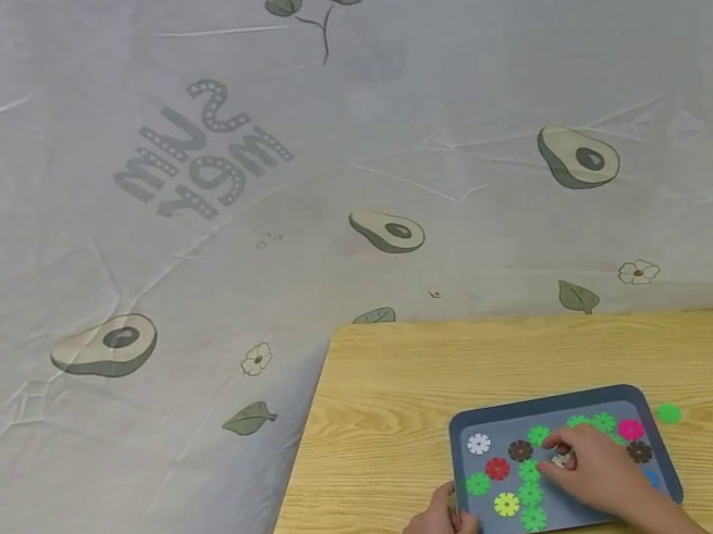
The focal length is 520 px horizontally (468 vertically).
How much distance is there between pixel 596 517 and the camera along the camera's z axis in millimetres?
545

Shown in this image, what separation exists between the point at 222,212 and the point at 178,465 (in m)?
0.36

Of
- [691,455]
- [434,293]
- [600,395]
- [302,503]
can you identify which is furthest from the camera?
[434,293]

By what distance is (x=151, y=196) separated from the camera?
1.953ft

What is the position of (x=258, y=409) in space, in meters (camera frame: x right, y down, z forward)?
(-0.145, 0.242, 0.821)

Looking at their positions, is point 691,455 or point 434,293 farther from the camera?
point 434,293

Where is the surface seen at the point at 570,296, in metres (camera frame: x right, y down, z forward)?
(0.324, 0.048, 0.744)

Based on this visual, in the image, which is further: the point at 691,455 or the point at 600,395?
the point at 600,395

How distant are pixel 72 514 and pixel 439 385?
45.8 cm

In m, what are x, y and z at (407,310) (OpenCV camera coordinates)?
(0.084, 0.081, 0.859)

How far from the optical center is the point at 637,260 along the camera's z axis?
2.130ft

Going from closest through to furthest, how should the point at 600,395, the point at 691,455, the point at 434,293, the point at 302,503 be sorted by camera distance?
the point at 691,455 → the point at 600,395 → the point at 302,503 → the point at 434,293

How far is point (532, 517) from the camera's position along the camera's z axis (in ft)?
1.91

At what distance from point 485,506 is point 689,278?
0.44 m

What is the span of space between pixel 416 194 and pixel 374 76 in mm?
173

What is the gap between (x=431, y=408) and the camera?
0.75 meters

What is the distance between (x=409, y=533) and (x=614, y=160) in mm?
524

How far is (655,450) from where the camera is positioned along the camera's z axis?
0.57m

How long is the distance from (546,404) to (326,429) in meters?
0.33

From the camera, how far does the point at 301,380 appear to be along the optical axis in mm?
871

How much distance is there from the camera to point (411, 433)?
0.73m

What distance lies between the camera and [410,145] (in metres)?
0.61
